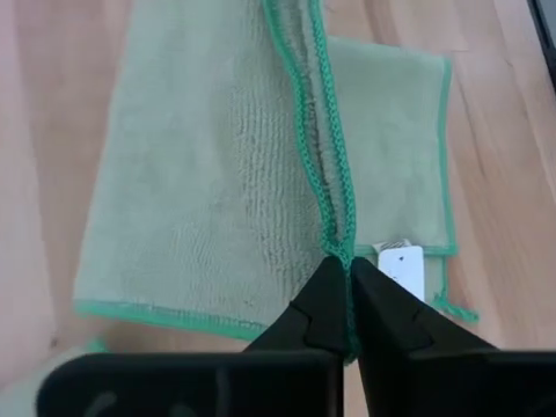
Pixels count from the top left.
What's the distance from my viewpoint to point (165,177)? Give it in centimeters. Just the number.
22.2
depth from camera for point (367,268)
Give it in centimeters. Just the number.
9.6
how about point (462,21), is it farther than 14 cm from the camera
Yes.
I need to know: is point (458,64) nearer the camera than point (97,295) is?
No.
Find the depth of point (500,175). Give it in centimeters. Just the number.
28.9
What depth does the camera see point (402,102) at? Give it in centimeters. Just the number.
27.7
